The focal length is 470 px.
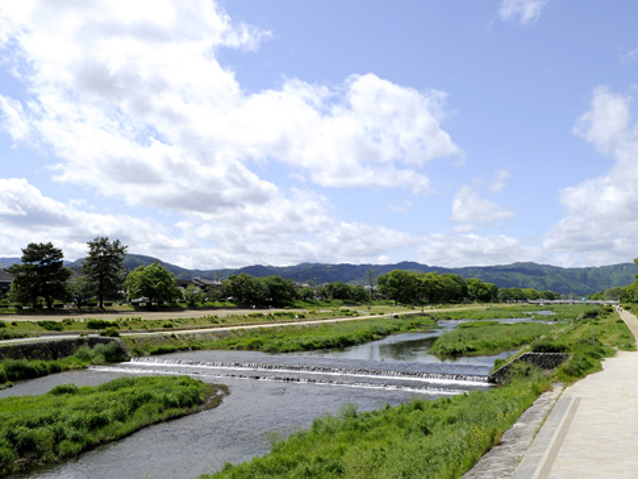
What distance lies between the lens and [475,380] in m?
34.9

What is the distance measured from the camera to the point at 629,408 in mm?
19181

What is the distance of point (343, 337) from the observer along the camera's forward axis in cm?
6358

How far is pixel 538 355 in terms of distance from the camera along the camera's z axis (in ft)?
118

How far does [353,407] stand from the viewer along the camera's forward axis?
25.9m

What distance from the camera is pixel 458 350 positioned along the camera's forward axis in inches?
2060

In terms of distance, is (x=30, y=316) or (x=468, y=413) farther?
(x=30, y=316)

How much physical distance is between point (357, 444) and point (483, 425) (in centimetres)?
489

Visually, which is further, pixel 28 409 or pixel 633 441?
pixel 28 409

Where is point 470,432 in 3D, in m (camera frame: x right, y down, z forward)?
(5.20, 6.64, 16.88)

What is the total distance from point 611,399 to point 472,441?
9.41 m

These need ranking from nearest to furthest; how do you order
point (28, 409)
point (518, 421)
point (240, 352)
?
point (518, 421) → point (28, 409) → point (240, 352)

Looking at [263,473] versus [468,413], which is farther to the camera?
[468,413]

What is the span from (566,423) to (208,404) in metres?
20.5

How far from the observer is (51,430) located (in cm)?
2179

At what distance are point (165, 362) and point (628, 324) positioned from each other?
65819 mm

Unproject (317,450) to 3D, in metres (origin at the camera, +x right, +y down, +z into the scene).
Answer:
(-0.07, 8.12, 18.72)

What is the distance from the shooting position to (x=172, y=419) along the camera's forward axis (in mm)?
27203

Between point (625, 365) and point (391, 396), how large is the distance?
49.5ft

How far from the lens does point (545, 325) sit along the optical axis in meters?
75.6

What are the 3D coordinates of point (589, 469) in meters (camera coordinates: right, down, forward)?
(6.73, 5.70, 12.32)

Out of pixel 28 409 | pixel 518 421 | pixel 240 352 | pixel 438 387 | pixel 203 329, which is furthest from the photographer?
pixel 203 329

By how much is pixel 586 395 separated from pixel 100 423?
23255mm
